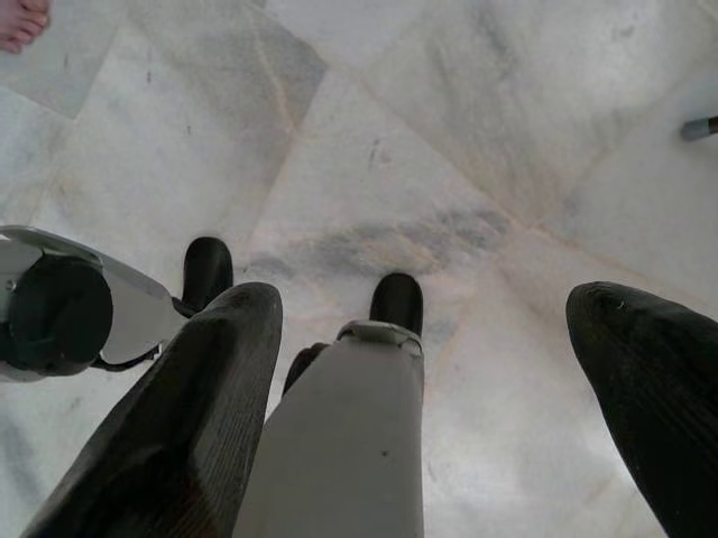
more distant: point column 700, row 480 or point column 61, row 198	point column 61, row 198
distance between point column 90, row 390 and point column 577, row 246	29.2 inches
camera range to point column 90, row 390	27.3 inches
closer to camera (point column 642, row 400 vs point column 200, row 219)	point column 642, row 400
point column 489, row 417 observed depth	24.5 inches
